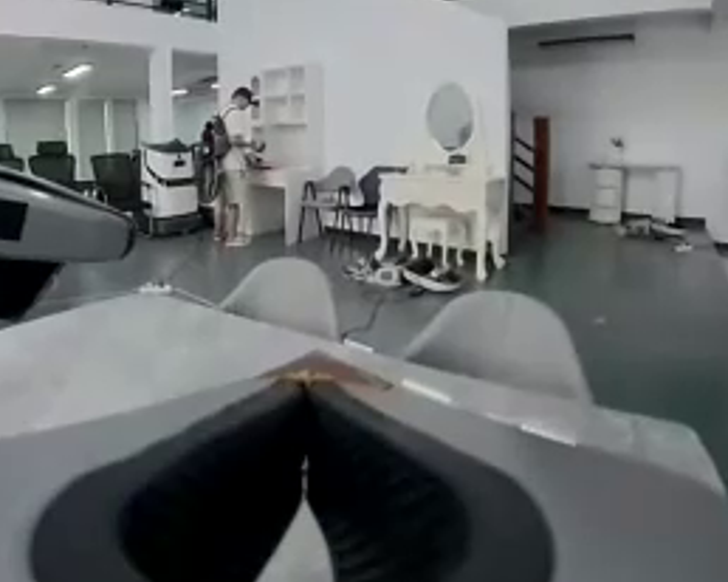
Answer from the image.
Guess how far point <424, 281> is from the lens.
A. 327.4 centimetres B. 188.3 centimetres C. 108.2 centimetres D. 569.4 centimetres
A
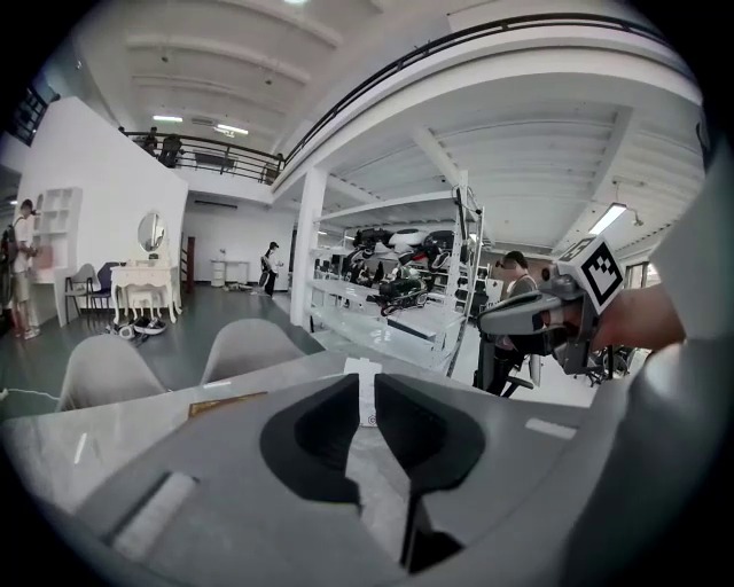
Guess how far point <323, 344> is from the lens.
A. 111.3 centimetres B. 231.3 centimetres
B
